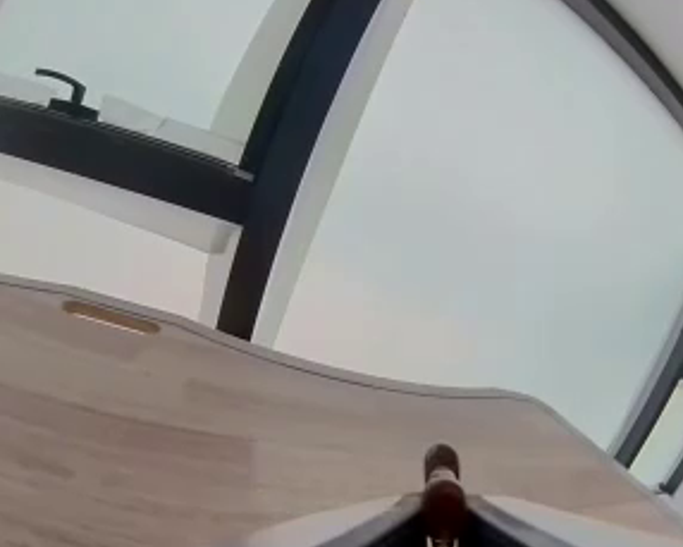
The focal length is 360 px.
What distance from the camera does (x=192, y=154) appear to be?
71.1cm

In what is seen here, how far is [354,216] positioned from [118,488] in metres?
0.719

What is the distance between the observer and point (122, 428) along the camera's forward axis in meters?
0.245

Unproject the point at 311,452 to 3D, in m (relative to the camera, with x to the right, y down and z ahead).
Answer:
(-0.030, 0.147, 0.284)

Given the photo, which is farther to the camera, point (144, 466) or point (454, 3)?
point (454, 3)

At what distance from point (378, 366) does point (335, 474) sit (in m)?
0.686

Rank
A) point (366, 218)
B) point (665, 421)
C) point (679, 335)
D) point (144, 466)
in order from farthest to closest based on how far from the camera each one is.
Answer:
1. point (665, 421)
2. point (679, 335)
3. point (366, 218)
4. point (144, 466)

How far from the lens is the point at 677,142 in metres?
0.916

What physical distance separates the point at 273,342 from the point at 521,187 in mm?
758

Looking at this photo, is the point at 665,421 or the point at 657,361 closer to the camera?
the point at 657,361

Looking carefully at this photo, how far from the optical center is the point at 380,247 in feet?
2.841

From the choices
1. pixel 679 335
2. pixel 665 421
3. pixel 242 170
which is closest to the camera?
pixel 242 170

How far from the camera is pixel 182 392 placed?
314mm

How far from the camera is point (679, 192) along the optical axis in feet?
3.167

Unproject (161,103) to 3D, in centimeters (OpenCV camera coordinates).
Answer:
(-38.4, -35.1, 73.1)

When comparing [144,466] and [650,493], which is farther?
[650,493]

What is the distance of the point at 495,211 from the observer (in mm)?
887

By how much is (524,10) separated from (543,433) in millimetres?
1020

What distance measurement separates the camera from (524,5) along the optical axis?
2.528 ft

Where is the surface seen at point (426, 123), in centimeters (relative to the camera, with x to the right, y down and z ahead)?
(18.6, -36.0, 81.6)

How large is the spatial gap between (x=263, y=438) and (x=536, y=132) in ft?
3.158

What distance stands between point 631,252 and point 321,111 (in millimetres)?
1096

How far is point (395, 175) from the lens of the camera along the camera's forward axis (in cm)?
83.4
